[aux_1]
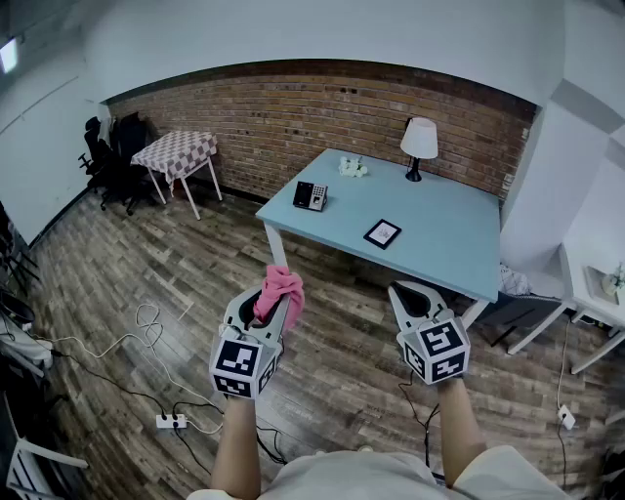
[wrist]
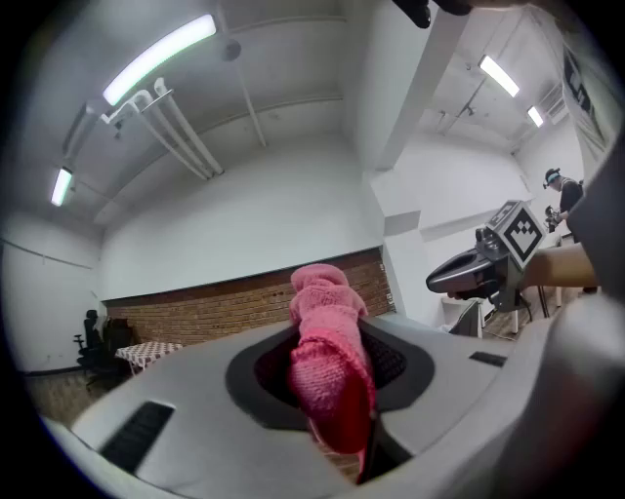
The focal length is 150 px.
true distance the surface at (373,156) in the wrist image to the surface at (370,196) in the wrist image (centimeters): 38
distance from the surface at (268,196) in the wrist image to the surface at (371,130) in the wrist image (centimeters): 117
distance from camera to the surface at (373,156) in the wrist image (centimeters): 119
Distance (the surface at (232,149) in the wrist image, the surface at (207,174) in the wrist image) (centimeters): 45
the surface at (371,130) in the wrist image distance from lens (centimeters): 103
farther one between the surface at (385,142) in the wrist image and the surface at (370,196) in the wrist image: surface at (370,196) in the wrist image
